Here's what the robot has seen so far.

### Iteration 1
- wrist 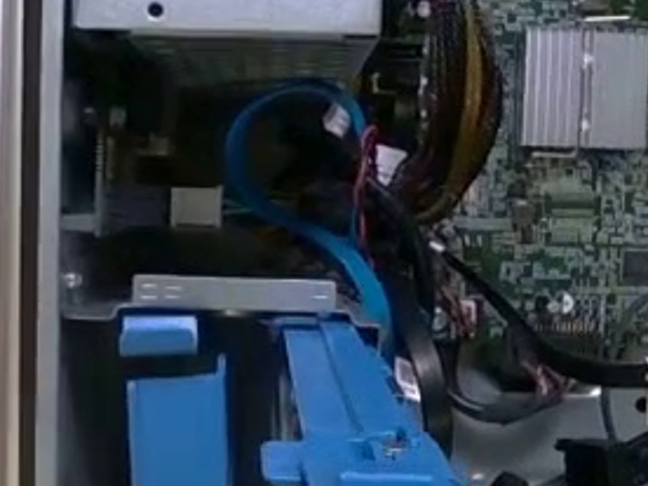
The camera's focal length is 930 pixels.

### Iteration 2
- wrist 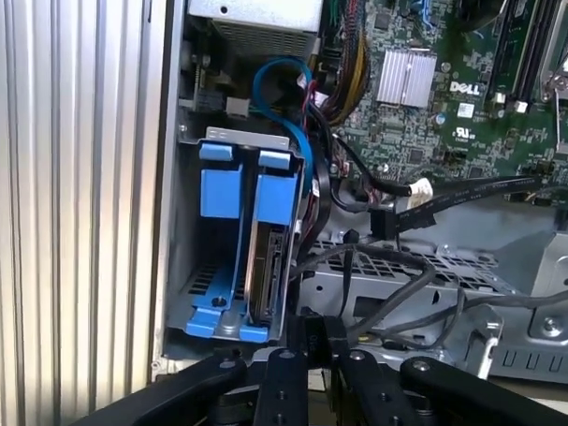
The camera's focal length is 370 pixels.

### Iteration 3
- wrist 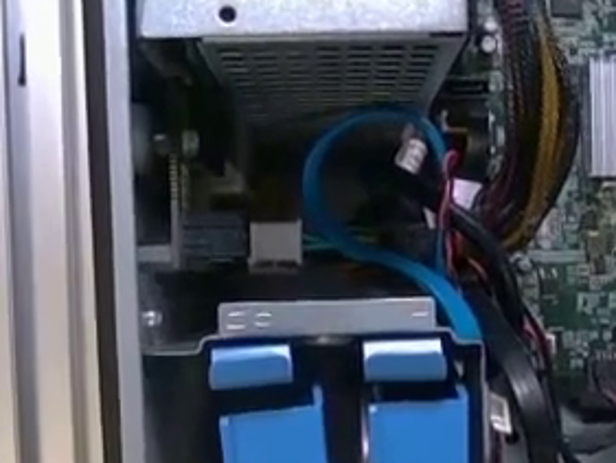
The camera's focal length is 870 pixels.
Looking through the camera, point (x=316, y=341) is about 17.9 cm away.
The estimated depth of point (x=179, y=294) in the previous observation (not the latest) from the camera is 25.2 cm.
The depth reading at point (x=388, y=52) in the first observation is 32.7 cm.
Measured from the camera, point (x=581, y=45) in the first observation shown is 32.8 cm away.
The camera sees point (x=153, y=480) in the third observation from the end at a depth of 19.8 cm.
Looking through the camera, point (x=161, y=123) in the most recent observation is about 19.6 cm away.
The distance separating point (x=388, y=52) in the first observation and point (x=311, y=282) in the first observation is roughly 14.8 cm.
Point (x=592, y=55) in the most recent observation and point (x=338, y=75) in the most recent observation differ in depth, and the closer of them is point (x=338, y=75) in the most recent observation.
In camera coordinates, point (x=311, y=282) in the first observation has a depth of 20.3 cm.
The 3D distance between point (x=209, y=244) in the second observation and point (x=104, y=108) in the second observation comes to 16.0 cm.
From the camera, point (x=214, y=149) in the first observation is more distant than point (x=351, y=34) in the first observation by 8.3 cm.
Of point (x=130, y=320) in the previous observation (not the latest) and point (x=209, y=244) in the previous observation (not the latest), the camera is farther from point (x=209, y=244) in the previous observation (not the latest).
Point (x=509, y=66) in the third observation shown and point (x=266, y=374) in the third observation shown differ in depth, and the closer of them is point (x=266, y=374) in the third observation shown.
